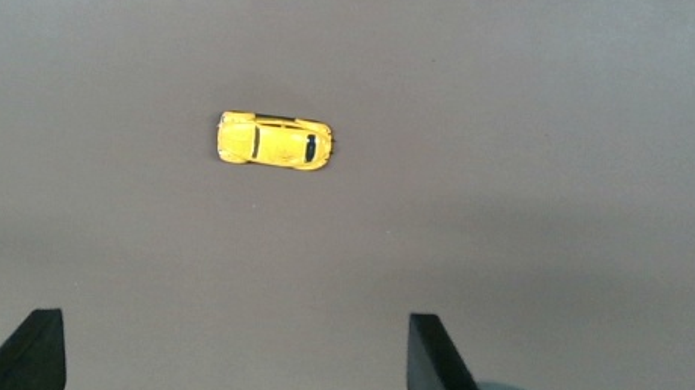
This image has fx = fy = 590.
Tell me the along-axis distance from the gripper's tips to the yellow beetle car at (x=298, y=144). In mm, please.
Approx. 362 mm

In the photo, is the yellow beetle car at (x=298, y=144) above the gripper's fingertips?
Yes

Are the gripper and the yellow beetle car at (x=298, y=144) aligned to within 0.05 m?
Yes

